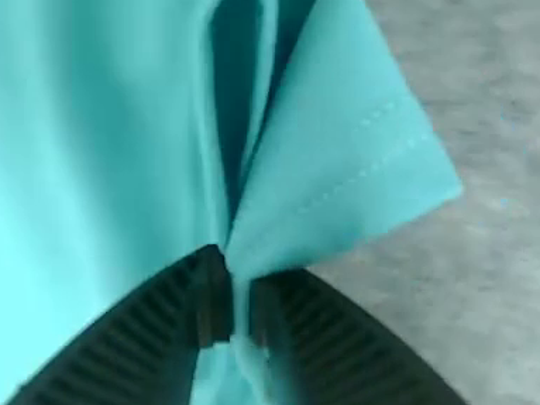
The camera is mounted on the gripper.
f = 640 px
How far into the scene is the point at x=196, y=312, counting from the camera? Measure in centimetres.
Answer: Around 11.7 cm.
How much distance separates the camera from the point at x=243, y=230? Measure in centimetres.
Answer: Around 13.0 cm.
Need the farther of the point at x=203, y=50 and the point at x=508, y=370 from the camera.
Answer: The point at x=508, y=370.
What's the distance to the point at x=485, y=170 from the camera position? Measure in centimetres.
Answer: Around 15.5 cm.
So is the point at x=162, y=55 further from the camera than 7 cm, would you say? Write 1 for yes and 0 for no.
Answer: 1
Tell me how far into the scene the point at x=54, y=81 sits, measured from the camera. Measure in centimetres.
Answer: Around 14.4 cm.
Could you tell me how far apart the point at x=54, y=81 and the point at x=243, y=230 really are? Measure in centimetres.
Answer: Around 5.7 cm.
